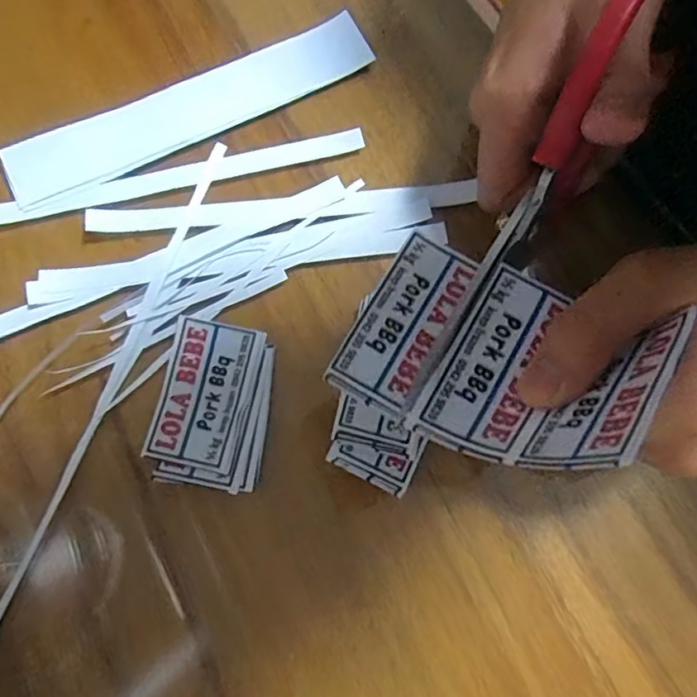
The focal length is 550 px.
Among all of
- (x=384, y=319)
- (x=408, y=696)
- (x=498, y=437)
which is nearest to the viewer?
(x=498, y=437)

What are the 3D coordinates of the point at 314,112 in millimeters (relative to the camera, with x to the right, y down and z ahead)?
(-20, -139, 323)

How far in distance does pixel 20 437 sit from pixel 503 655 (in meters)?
0.257

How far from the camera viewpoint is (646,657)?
0.255 meters

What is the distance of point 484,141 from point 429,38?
12.4 cm

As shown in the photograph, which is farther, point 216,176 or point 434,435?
point 216,176

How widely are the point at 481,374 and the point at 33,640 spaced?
0.237m

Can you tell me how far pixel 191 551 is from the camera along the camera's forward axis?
26.7 centimetres

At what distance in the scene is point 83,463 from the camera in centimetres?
27.4

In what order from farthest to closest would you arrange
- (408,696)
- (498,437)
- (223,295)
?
1. (223,295)
2. (408,696)
3. (498,437)

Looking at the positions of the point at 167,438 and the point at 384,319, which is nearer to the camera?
the point at 384,319

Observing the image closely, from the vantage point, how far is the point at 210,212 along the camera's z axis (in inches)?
11.87

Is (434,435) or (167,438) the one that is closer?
(434,435)

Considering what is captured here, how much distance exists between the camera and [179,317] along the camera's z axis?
283 mm

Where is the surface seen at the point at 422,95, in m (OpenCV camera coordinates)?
(0.044, -0.150, 0.322)

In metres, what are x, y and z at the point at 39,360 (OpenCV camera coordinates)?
(-0.160, 0.006, 0.286)

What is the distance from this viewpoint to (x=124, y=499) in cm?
27.2

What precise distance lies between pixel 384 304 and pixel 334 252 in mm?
85

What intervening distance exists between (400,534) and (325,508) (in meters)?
0.038

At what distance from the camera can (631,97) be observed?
188 millimetres

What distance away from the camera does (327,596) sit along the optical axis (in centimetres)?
25.9

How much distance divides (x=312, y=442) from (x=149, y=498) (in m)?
0.084

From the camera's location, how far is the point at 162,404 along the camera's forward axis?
27.5 cm
